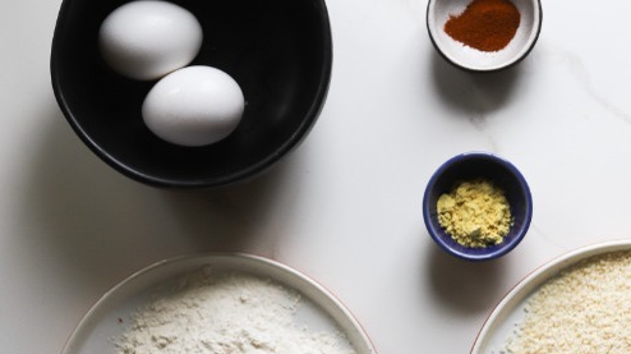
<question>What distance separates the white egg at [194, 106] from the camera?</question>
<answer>around 682 mm</answer>
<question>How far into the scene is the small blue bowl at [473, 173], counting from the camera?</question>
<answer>around 739 mm</answer>
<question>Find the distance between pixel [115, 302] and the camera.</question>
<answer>around 745 mm</answer>
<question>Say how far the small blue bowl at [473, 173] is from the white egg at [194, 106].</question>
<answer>around 169 mm</answer>
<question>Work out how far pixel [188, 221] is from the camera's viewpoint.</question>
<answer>around 763 mm</answer>
